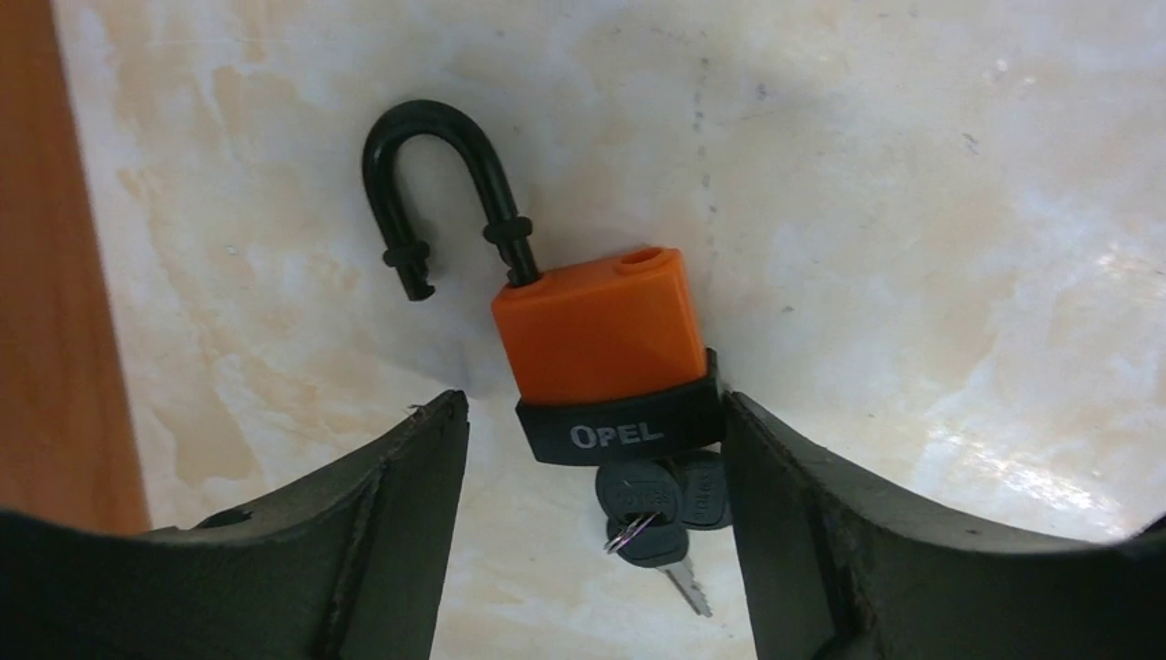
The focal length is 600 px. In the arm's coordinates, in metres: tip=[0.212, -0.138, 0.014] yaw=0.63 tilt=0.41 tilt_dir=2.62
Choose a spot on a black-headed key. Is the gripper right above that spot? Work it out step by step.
Black-headed key: at (637, 488)
Where the gripper would land: (592, 407)
Error right in the picture ≈ 0.013 m
Error up in the picture ≈ -0.016 m
Picture right, in the arm's axes = (cos(yaw), sin(yaw)) = (cos(0.63), sin(0.63)) = (0.808, 0.589)
Picture up, in the arm's axes = (-sin(yaw), cos(yaw)) = (-0.589, 0.808)
Move = error right * picture right + error up * picture up = 0.013 * (0.808, 0.589) + (-0.016) * (-0.589, 0.808) = (0.020, -0.005) m
Goal = tip + move = (0.212, -0.138) + (0.020, -0.005) = (0.232, -0.143) m
Distance to move = sqrt(0.020^2 + (-0.005)^2) = 0.021 m
Lined up (within 0.02 m)? 0.021 >= 0.02, so no
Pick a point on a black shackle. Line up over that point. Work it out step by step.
Black shackle: at (418, 117)
Where the gripper would land: (592, 407)
Error right in the picture ≈ -0.036 m
Error up in the picture ≈ 0.068 m
Picture right, in the arm's axes = (cos(yaw), sin(yaw)) = (cos(0.63), sin(0.63)) = (0.808, 0.589)
Picture up, in the arm's axes = (-sin(yaw), cos(yaw)) = (-0.589, 0.808)
Move = error right * picture right + error up * picture up = -0.036 * (0.808, 0.589) + 0.068 * (-0.589, 0.808) = (-0.069, 0.034) m
Goal = tip + move = (0.212, -0.138) + (-0.069, 0.034) = (0.143, -0.104) m
Distance to move = sqrt((-0.069)^2 + 0.034^2) = 0.077 m
Already lined up (within 0.02 m)? 0.077 >= 0.02, so no
